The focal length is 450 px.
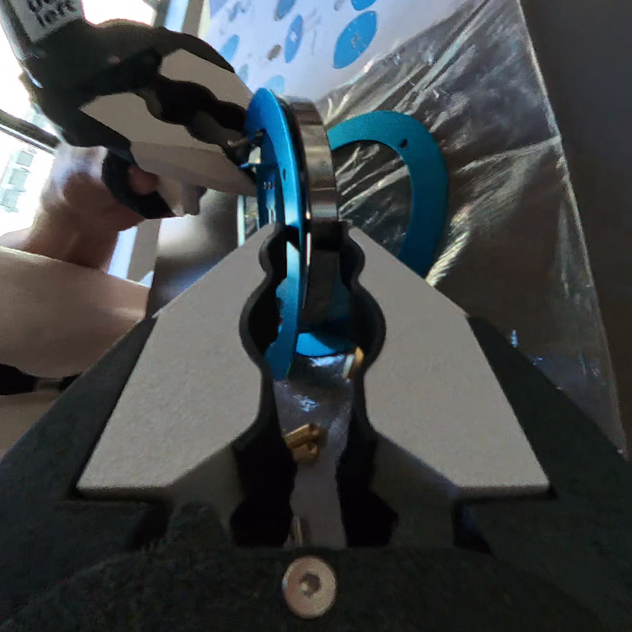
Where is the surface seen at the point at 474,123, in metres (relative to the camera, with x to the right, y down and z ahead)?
(0.062, -0.076, 0.166)

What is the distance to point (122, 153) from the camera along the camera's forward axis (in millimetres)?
212

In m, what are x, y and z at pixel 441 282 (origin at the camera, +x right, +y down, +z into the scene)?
(0.045, -0.013, 0.160)

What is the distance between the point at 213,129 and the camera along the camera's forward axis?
0.24m

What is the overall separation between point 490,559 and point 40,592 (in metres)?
0.05

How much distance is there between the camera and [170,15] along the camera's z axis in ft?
7.87

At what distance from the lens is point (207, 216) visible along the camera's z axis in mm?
315

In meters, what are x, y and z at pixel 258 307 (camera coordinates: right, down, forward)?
(-0.012, -0.003, 0.100)

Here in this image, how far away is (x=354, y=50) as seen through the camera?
238 mm

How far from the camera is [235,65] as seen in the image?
35.5 cm

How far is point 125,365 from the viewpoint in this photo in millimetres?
85

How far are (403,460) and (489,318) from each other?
88 mm

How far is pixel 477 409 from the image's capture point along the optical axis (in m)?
0.08

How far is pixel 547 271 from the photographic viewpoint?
134 mm
